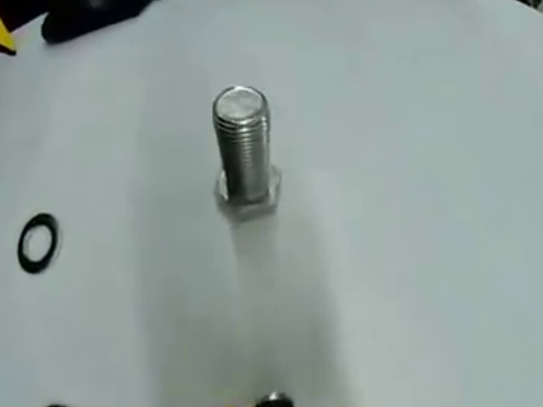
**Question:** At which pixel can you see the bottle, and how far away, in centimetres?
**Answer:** I can't answer that: there isn't a bottle in the photo.

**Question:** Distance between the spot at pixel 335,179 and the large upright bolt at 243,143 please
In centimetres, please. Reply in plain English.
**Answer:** About 7.3 cm apart.

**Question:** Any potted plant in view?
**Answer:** No

